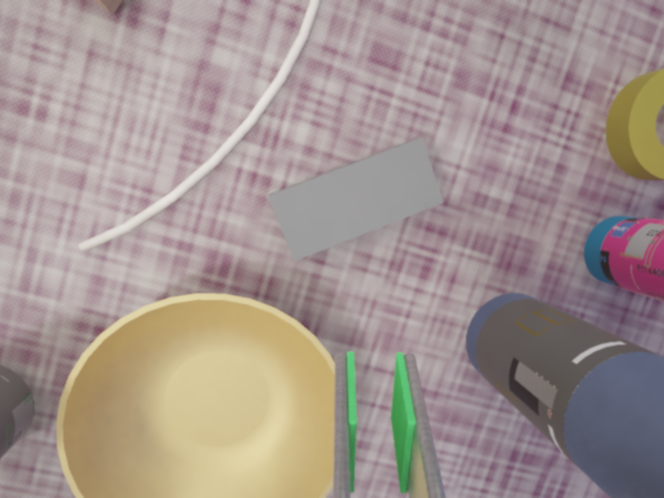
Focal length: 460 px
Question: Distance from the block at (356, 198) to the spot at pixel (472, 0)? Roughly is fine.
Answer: 0.13 meters

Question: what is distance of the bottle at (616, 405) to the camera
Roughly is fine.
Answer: 0.17 meters

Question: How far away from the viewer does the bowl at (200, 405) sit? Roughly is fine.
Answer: 0.27 meters

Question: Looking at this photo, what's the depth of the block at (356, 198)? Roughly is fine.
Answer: 0.24 meters

